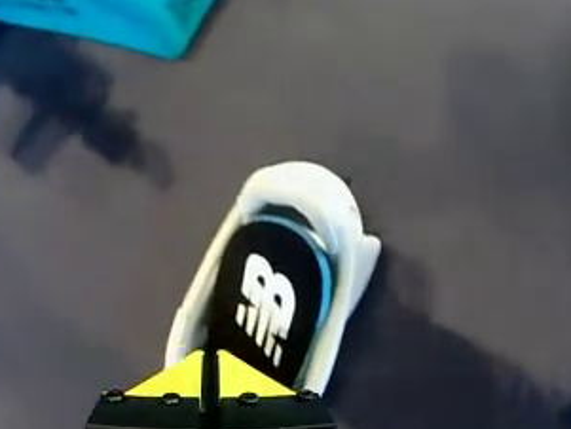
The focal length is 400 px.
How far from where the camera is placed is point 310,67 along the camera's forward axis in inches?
11.40

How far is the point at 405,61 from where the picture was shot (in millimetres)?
282

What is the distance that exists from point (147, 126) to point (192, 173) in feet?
0.192

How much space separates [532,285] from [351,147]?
6.61 inches

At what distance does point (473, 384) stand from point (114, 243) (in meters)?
0.286

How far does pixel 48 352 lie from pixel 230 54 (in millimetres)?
292

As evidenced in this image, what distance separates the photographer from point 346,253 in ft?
0.565

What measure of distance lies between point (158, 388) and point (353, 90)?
0.821ft

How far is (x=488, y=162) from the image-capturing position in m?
0.263

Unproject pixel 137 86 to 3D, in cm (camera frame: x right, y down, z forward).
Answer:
(-12.1, -10.8, 30.6)

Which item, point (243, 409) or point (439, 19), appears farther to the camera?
point (439, 19)

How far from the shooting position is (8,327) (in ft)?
0.941

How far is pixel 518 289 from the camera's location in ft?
0.813

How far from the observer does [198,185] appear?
0.285 metres

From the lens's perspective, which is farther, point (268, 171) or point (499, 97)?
point (499, 97)

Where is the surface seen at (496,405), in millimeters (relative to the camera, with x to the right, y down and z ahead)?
(159, 135, 237)

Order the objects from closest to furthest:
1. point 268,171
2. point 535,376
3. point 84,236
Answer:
point 268,171
point 535,376
point 84,236

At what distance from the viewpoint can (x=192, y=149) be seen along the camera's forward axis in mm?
290

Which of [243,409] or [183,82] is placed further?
[183,82]

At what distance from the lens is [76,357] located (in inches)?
10.82

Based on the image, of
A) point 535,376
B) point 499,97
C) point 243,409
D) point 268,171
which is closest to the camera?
point 243,409

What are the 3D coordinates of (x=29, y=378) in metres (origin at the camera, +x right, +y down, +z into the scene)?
(-0.218, 0.149, 0.276)

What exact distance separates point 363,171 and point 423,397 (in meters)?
0.163
